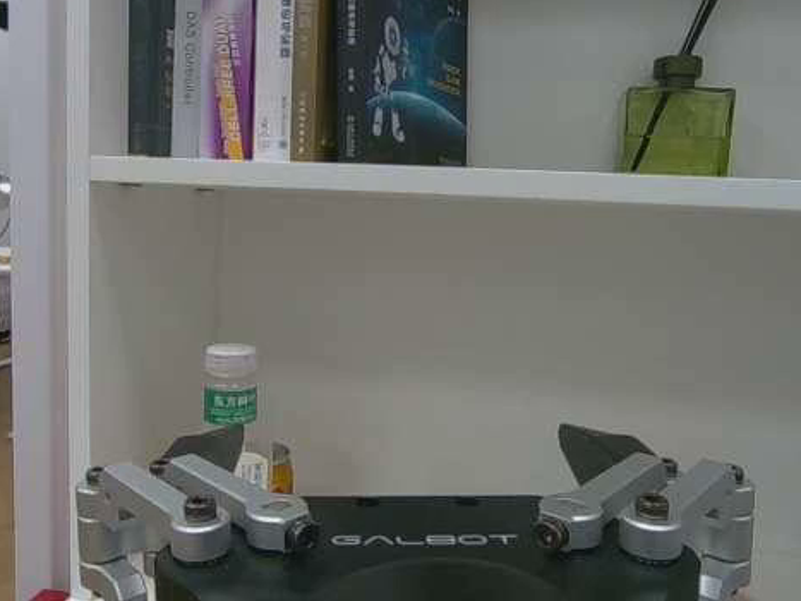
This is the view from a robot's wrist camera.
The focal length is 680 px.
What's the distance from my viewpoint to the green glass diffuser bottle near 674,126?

~59.4 centimetres

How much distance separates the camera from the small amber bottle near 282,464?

~57.9 centimetres

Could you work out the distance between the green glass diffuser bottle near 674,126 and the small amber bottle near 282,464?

~45.3 centimetres

